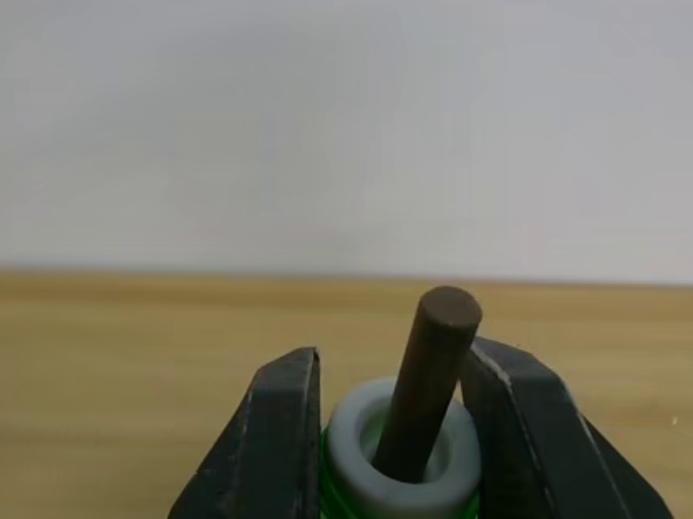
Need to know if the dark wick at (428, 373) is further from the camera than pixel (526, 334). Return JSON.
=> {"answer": false}
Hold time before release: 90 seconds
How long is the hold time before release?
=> 90 seconds
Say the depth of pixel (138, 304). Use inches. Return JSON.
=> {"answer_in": 8.3}
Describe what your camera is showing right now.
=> Two dark gripper fingers hold a green item with a grey ring-shaped top and a dark brown rod sticking out of it, in front of a light wooden surface and a pale grey wall.
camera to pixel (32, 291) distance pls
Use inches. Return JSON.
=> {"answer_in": 8.3}
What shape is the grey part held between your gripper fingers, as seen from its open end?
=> A round ring
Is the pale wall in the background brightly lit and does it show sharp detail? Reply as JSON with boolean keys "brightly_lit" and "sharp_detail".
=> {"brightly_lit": false, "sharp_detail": false}
